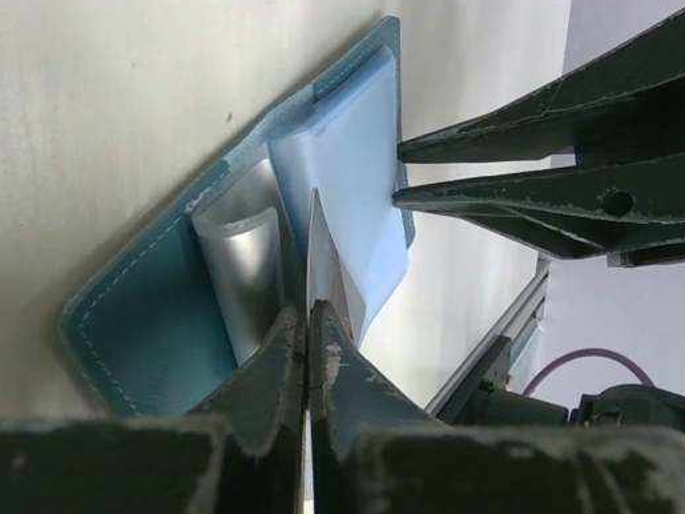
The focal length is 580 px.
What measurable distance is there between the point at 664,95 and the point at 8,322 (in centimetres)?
18.5

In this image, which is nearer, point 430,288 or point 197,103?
point 197,103

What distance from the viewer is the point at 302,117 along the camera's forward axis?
0.164 meters

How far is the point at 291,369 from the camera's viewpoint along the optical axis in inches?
3.84

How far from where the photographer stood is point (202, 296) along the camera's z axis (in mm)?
146

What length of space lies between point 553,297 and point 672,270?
0.408 feet

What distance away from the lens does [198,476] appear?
1.26 inches

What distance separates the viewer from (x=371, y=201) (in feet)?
0.669

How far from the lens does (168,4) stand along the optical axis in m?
0.123

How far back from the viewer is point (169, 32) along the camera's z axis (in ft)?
0.410

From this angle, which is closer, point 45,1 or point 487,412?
point 45,1

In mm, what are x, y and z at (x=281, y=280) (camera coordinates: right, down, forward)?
(-17, 6, 154)

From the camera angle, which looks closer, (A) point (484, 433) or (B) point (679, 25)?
(A) point (484, 433)

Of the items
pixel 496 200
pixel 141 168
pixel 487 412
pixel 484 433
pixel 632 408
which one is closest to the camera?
pixel 484 433

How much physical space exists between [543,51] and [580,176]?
319mm

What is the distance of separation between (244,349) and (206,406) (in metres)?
0.074

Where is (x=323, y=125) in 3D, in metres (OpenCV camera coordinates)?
(-0.006, -0.037, 0.163)

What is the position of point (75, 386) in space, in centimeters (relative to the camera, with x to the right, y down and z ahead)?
(-5.7, 2.8, 12.0)

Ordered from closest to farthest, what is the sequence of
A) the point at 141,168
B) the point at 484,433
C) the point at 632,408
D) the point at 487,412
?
the point at 484,433 < the point at 141,168 < the point at 632,408 < the point at 487,412

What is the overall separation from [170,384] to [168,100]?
6.9 cm

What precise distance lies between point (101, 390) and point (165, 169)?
0.168 feet

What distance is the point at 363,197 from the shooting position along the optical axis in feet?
0.645

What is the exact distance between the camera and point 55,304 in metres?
0.112
